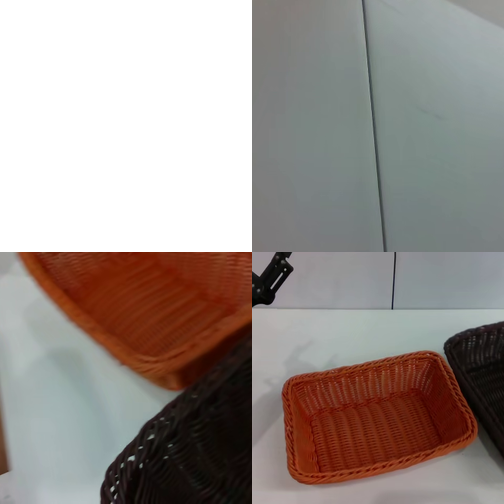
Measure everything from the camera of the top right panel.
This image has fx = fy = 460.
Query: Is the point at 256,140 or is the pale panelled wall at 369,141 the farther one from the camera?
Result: The pale panelled wall at 369,141 is more distant.
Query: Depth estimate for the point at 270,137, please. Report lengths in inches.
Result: Estimated at 19.4 in.
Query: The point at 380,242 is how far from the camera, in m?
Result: 0.521 m or so.
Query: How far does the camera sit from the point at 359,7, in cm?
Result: I'd say 68.7 cm.
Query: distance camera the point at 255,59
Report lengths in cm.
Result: Around 52.7 cm.
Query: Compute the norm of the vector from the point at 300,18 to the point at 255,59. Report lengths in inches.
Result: Roughly 4.1 in in a straight line.
